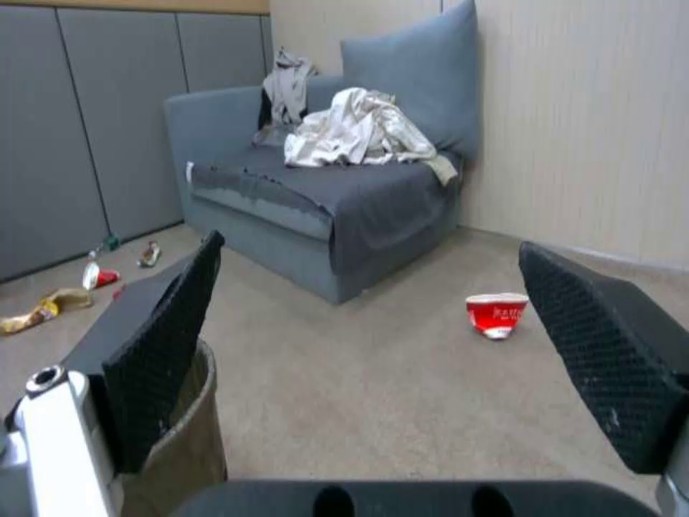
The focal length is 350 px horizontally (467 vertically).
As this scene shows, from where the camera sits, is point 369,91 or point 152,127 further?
point 152,127

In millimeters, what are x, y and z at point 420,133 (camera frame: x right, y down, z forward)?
(303, -385, 1379)

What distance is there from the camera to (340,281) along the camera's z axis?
3.530ft

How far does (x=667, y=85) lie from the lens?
98.4 centimetres

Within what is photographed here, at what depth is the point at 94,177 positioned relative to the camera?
5.564 ft

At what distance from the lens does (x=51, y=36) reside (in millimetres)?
1508

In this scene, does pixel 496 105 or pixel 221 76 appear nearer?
pixel 496 105

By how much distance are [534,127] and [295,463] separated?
117.6 centimetres

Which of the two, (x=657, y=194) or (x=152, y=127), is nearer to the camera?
(x=657, y=194)

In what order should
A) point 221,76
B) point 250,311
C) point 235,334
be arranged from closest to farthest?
1. point 235,334
2. point 250,311
3. point 221,76

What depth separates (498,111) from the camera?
1.321 meters

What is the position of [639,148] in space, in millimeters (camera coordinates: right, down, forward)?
(910, -265, 1057)

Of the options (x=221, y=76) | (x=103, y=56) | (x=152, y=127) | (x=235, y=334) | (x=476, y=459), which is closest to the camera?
(x=476, y=459)

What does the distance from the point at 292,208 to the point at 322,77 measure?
2.776 feet

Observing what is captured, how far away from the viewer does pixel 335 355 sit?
0.909m

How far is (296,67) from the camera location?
188.3 cm

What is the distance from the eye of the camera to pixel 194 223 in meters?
1.875

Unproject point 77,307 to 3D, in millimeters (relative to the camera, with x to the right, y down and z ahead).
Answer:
(-994, 125, 1278)

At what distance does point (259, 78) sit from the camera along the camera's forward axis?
2.139 m

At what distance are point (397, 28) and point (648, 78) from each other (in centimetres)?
93.1

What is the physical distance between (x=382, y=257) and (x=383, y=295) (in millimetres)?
98

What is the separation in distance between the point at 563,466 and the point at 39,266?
2.103 m

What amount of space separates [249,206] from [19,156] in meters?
1.095
